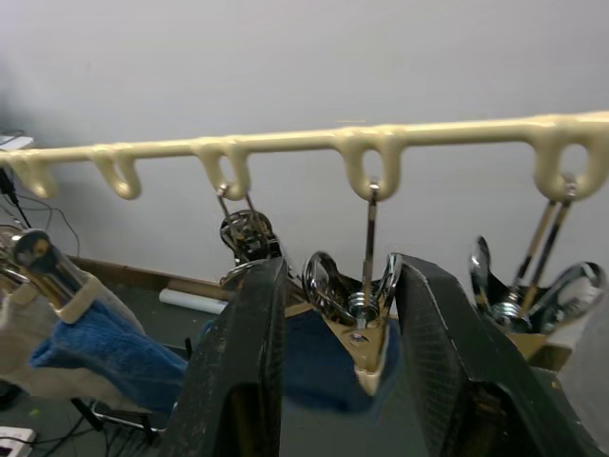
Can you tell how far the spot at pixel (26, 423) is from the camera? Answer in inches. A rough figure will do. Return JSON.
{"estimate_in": 37}
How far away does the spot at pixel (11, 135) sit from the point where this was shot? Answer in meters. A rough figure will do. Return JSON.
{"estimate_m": 0.99}
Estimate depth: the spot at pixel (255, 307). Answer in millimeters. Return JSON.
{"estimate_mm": 73}
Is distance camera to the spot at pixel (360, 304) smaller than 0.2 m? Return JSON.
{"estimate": true}
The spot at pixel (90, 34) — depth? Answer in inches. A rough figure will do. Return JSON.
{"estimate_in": 31}
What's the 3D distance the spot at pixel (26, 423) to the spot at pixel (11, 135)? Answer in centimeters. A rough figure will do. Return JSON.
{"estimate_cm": 75}
